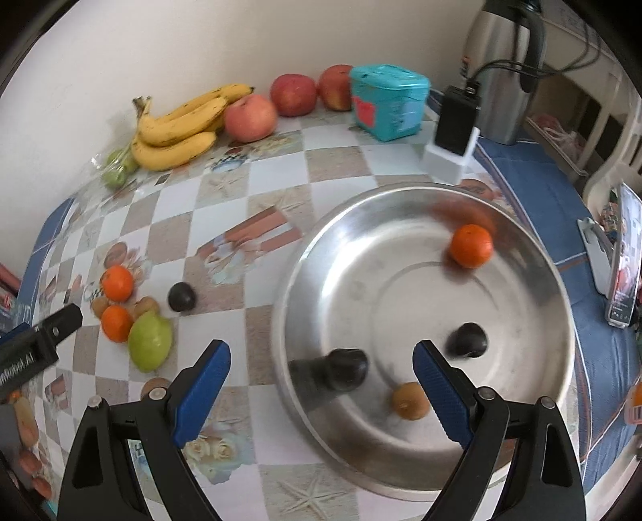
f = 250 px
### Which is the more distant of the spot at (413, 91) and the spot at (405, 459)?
The spot at (413, 91)

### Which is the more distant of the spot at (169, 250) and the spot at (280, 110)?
The spot at (280, 110)

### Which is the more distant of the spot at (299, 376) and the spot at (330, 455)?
The spot at (299, 376)

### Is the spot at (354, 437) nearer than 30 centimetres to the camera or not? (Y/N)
Y

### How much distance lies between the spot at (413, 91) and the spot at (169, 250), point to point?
31.7 centimetres

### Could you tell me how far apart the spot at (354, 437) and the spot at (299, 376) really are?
5.3 centimetres

